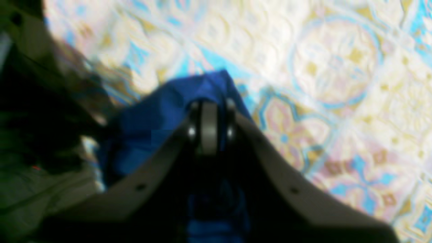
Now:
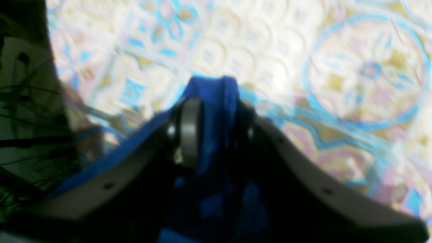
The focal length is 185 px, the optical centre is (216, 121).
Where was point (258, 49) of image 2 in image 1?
[256, 33]
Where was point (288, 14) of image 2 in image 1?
[284, 7]
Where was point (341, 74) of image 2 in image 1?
[316, 63]
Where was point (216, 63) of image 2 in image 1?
[220, 39]
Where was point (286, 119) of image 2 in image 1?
[273, 95]
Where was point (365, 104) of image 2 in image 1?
[329, 88]
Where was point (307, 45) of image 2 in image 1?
[295, 36]
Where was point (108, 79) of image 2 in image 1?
[110, 40]
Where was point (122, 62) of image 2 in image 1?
[125, 24]
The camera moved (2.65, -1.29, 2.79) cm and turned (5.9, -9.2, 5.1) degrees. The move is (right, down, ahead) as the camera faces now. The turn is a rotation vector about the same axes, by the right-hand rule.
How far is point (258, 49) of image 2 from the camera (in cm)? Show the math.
Same point in image 1: (256, 33)
Lens distortion: small
With the camera's turn undone = (256, 33) rotated by (-5.9, 9.2, -5.1) degrees = (279, 48)
Shift in x = 279 − 258 = 21 px
Pixels from centre = 279 − 216 = 63 px
Depth = (focal length × move right − pixels from centre × move ahead) ÷ shift = (185 × 2.65 − 63 × 2.79) ÷ 21 = (490.25 − 175.77) ÷ 21 = 314.48 ÷ 21 = 15.0 cm
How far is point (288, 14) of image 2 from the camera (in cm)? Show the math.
Same point in image 1: (284, 7)
Lens distortion: small
With the camera's turn undone = (284, 7) rotated by (-5.9, 9.2, -5.1) degrees = (305, 18)
Shift in x = 305 − 288 = 17 px
Pixels from centre = 305 − 216 = 89 px
Depth = (focal length × move right − pixels from centre × move ahead) ÷ shift = (185 × 2.65 − 89 × 2.79) ÷ 17 = (490.25 − 248.31) ÷ 17 = 241.94 ÷ 17 = 14.2 cm
